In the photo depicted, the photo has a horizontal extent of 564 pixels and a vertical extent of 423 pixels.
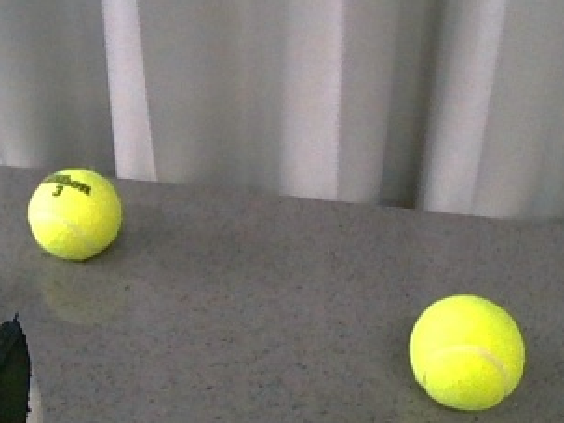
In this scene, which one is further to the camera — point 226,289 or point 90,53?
point 90,53

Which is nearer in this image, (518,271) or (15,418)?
(15,418)

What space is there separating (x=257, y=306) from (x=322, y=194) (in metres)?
0.158

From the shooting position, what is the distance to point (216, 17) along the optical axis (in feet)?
1.990

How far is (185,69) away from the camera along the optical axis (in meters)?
0.619

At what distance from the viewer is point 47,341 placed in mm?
501

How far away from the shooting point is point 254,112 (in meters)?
0.661

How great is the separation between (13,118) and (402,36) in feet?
1.157

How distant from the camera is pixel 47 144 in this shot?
2.289 feet

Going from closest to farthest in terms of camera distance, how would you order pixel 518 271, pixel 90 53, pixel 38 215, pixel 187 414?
pixel 187 414
pixel 38 215
pixel 518 271
pixel 90 53

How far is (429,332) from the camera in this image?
1.473 feet

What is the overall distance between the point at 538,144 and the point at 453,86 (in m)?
0.092

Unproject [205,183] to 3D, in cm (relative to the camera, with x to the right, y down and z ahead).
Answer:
(-7.2, -2.6, 69.4)

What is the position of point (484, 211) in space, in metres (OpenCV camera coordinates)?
(0.177, 0.000, 0.653)

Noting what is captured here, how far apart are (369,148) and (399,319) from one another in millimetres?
168

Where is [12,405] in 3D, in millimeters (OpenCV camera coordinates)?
(-34, 25, 94)

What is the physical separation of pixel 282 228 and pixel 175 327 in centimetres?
14.7

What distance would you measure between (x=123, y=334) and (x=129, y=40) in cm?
23.6

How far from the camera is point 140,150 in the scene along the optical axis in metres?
0.658

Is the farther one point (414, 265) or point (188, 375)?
point (414, 265)

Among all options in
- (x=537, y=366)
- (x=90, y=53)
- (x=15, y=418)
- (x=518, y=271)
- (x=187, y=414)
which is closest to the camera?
(x=15, y=418)

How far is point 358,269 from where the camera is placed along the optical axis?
1.908 ft

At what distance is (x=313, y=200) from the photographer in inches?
26.19
